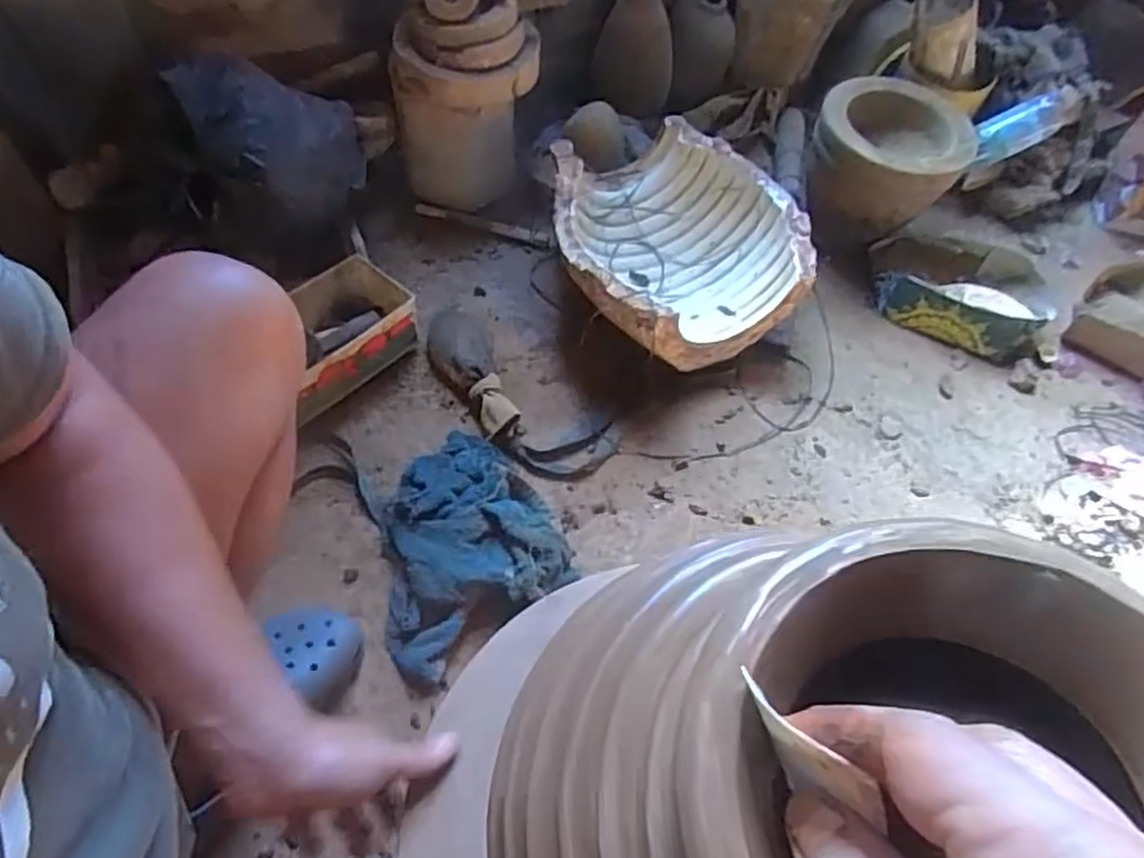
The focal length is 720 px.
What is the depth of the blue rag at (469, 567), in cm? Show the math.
Endpoints: (389, 655), (558, 521)
True size ≈ 25.4 cm
Apparent size = √((558 − 389)² + (655 − 521)²) = 216 px
Depth = focal length × true size / apparent size = 720 × 25.4 / 216 = 84.7 cm
